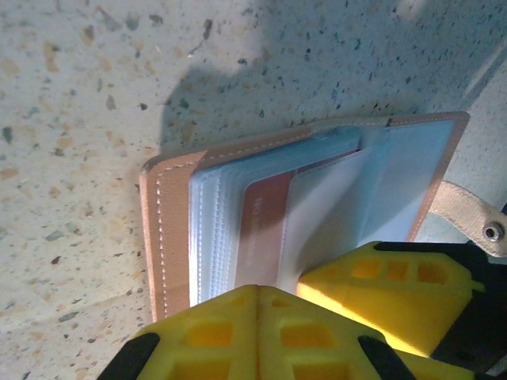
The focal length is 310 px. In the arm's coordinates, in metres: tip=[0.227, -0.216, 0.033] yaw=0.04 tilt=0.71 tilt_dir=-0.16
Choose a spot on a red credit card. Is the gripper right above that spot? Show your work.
Red credit card: pixel (265, 215)
Spot straight below the gripper: (229, 273)
Error right in the image ≈ 0.015 m
Error up in the image ≈ 0.016 m
Image right, in the arm's axes = (cos(yaw), sin(yaw)) = (cos(0.04), sin(0.04)) = (0.999, 0.040)
Image up, in the arm's axes = (-sin(yaw), cos(yaw)) = (-0.040, 0.999)
Move = error right × image right + error up × image up = 0.015 × (0.999, 0.040) + 0.016 × (-0.040, 0.999) = (0.014, 0.017) m
Goal = tip + move = (0.227, -0.216) + (0.014, 0.017) = (0.241, -0.199) m
Length of the move = √(0.014² + 0.017²) = 0.022 m
Lined up (within 0.02 m)? 0.022 ≥ 0.02, so no
